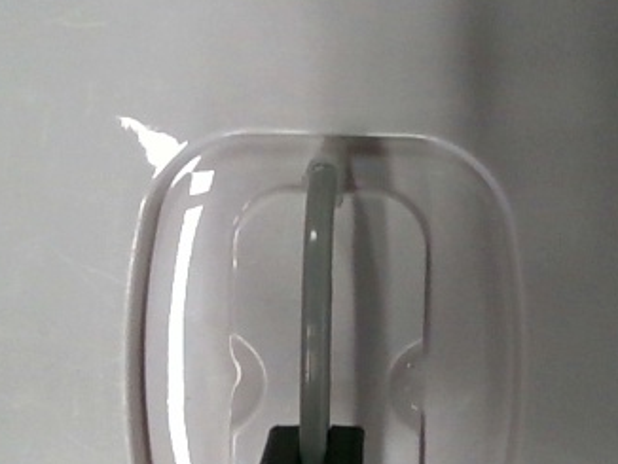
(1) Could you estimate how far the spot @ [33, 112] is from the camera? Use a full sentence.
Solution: The range from the camera to the spot @ [33, 112] is 19.2 cm.
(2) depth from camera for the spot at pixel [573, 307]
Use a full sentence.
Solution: The spot at pixel [573, 307] sits 18.8 cm from the camera.
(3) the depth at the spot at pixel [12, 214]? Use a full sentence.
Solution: Relative to the camera, the spot at pixel [12, 214] sits at a depth of 19.5 cm.
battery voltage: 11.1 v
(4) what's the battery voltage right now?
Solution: it's 11.1 v
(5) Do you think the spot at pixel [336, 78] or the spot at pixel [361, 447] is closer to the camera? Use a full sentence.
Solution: Comparing the spot at pixel [336, 78] and the spot at pixel [361, 447], the smaller distance from the camera belongs to the spot at pixel [361, 447].
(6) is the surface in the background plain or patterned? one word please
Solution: plain
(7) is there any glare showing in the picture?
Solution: yes, there is
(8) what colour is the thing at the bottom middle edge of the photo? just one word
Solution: black
